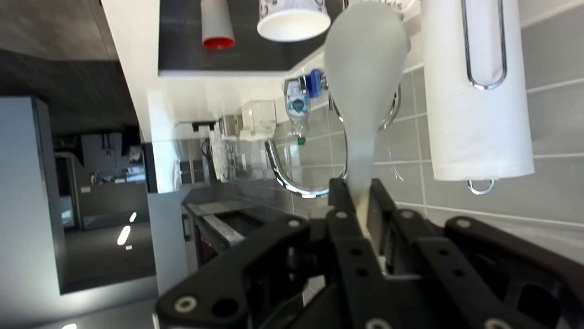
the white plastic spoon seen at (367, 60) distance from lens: 0.14 meters.
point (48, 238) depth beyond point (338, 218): 2.92 meters.
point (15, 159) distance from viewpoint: 2.99 meters.
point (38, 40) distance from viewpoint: 2.17 meters.
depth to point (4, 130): 2.98 meters.
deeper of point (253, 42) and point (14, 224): Point (14, 224).
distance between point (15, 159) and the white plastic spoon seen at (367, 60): 3.81 meters.
